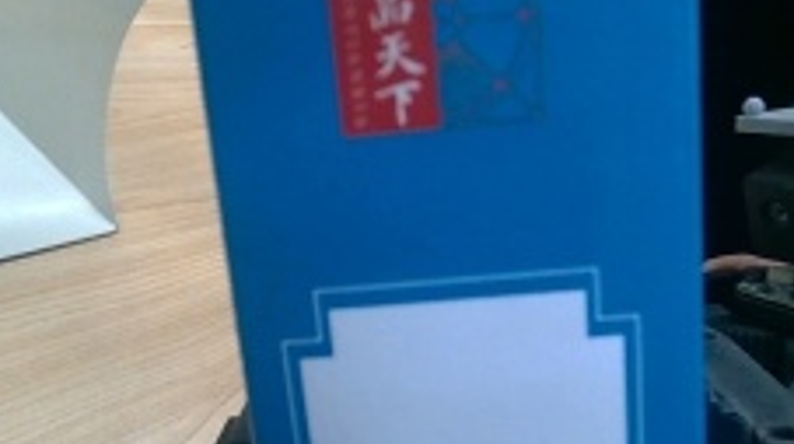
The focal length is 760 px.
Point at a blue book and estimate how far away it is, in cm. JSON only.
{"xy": [449, 54], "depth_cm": 5.5}
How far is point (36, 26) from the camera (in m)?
0.27
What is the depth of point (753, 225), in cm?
24.4
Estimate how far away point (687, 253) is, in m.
0.06
